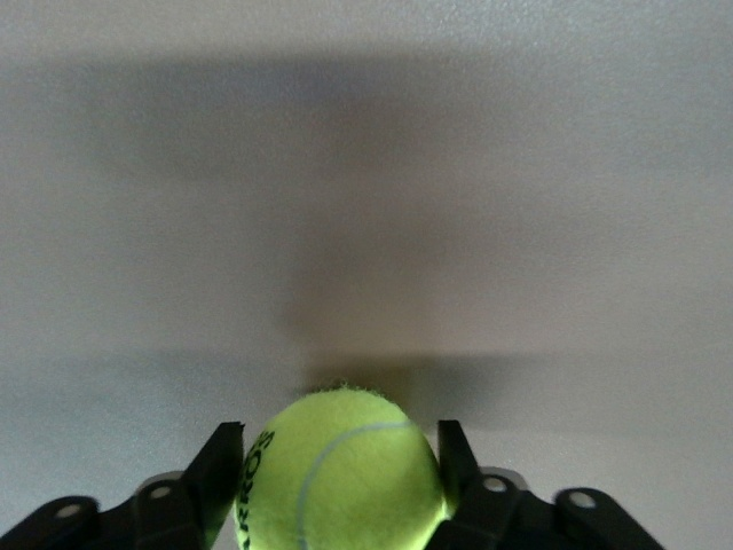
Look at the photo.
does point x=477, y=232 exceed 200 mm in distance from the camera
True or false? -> False
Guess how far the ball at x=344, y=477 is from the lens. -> 118 mm
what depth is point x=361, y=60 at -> 113 mm
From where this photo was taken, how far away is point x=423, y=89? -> 115 mm
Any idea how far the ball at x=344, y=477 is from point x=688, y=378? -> 121 mm
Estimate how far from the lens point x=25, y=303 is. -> 157 mm
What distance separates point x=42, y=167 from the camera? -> 133 mm
